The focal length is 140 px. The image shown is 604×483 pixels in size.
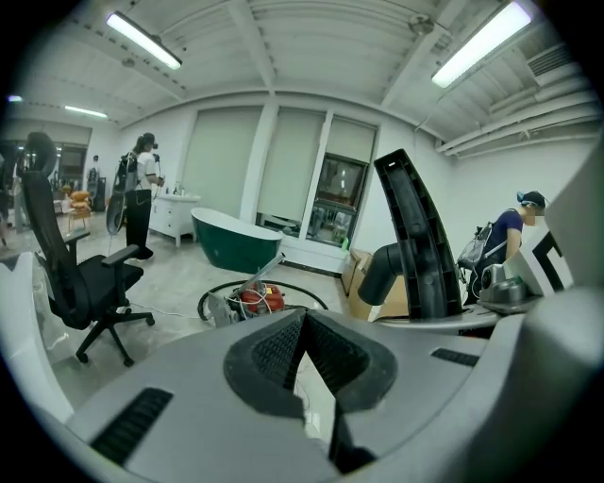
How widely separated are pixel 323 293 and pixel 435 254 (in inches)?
67.00

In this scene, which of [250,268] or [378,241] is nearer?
[250,268]

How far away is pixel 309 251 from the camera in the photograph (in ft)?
7.027

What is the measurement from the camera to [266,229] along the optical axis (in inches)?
78.18

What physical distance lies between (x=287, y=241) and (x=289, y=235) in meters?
0.291

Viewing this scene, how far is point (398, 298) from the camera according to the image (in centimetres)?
96.2

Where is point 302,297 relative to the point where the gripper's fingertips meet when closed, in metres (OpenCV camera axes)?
(-0.025, 0.604, 1.400)

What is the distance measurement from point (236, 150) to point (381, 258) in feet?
8.596

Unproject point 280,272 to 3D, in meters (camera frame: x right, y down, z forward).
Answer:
(-0.329, 0.477, 1.965)

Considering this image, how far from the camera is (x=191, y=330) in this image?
2.436 feet

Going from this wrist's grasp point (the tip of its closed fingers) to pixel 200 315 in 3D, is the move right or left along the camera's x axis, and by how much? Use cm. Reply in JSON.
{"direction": "left", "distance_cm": 81.0}

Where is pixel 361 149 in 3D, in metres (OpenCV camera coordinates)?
(0.915, -1.411, 1.951)

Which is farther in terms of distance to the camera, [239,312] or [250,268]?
[250,268]

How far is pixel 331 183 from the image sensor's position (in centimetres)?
219.0

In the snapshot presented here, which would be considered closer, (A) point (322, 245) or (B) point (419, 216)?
(B) point (419, 216)

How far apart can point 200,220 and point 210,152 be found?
1.484 m

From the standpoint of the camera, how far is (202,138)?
1945 mm

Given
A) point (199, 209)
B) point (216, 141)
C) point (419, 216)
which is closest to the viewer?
point (419, 216)

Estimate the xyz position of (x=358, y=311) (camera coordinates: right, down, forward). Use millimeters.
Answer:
(518, 704, 1229)

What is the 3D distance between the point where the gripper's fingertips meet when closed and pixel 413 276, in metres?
0.102

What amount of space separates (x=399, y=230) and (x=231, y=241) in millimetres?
1673

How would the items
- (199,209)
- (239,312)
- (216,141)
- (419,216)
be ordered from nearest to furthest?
(419,216)
(239,312)
(199,209)
(216,141)

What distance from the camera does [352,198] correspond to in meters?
2.225

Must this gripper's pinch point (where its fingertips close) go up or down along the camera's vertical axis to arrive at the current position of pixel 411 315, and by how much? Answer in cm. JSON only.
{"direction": "down", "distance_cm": 1.9}

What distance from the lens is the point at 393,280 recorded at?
152 millimetres

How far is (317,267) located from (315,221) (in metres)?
0.753

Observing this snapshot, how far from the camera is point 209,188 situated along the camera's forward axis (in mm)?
2106
